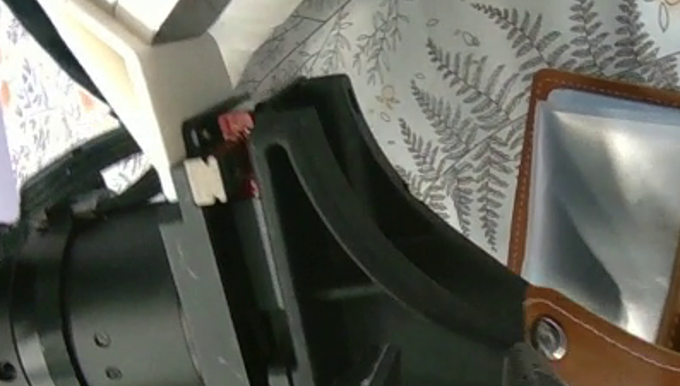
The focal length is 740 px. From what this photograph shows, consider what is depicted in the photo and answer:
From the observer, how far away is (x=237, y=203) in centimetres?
16.3

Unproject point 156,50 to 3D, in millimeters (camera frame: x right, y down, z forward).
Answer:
(-36, -28, 159)

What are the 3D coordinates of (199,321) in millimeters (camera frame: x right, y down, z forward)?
(-30, 28, 166)

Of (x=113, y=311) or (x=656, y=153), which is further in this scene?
(x=656, y=153)

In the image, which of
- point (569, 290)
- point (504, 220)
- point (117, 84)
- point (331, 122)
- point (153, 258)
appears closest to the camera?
point (117, 84)

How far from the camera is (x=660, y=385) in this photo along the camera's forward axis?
0.630 ft

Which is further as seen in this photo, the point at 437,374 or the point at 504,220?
the point at 504,220

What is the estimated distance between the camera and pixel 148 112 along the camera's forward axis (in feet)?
0.516

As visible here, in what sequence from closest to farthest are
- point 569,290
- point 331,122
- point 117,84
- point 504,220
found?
point 117,84 → point 331,122 → point 569,290 → point 504,220

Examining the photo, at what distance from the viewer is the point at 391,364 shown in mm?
128

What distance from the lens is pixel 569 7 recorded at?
0.854 ft

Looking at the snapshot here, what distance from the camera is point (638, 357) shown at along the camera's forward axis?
19.5 centimetres

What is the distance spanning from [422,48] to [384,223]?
13.2cm

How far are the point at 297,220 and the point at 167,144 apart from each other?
30mm

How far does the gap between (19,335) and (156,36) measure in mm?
80

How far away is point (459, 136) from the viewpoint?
1.010 ft

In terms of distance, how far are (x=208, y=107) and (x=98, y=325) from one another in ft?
0.189

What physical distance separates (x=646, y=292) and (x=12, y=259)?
0.175 metres

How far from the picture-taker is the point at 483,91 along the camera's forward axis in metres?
0.295

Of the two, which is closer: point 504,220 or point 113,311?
point 113,311

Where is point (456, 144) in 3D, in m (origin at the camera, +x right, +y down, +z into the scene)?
(0.049, -0.020, 0.311)

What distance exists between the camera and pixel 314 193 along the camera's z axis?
15.0 centimetres

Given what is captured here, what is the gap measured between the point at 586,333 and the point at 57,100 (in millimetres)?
591
